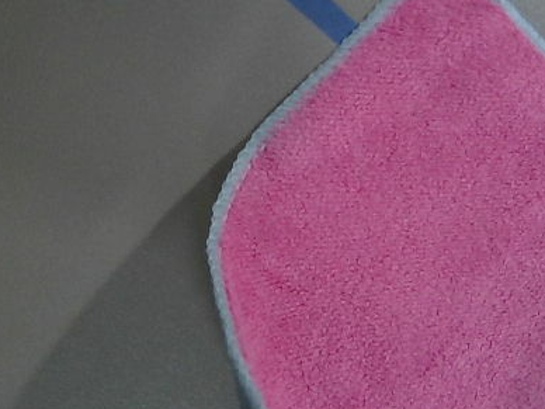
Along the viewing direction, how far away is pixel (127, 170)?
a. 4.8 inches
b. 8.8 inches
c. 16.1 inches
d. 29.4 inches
b.
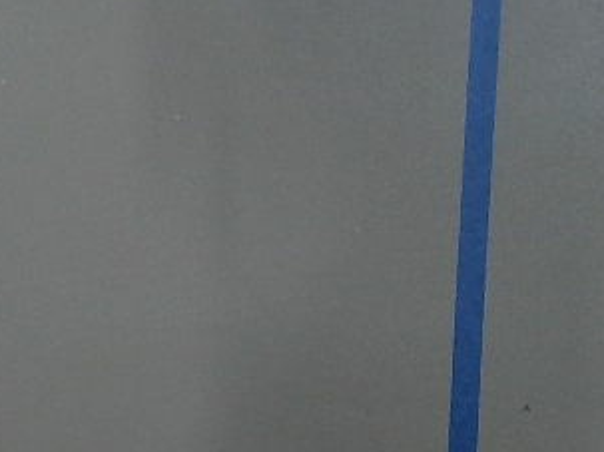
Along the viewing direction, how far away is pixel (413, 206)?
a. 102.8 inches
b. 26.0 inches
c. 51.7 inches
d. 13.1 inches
d.
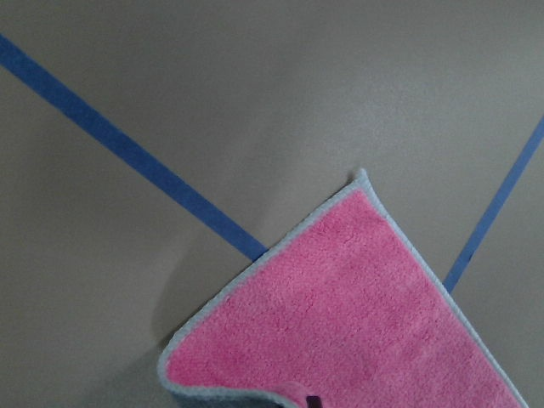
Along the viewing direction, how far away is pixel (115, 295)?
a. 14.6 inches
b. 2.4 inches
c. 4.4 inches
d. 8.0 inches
d.
